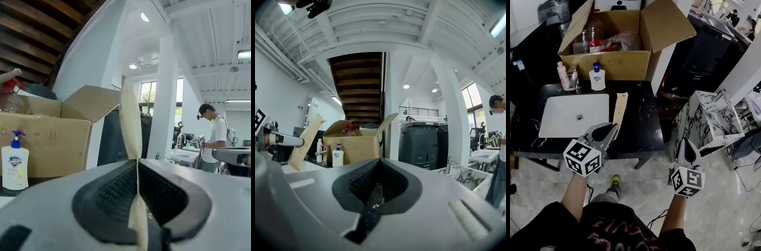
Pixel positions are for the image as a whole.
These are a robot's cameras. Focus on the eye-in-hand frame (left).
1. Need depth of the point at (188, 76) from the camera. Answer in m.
The point at (188, 76) lies at roughly 2.571 metres from the camera.
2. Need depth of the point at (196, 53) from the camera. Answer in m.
The point at (196, 53) lies at roughly 1.891 metres from the camera.
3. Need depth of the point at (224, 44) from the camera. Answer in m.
The point at (224, 44) lies at roughly 1.389 metres from the camera.
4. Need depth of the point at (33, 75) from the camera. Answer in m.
The point at (33, 75) lies at roughly 1.681 metres from the camera.
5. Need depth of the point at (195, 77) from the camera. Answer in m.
The point at (195, 77) lies at roughly 2.787 metres from the camera.
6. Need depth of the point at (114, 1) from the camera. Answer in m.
The point at (114, 1) lies at roughly 0.997 metres from the camera.
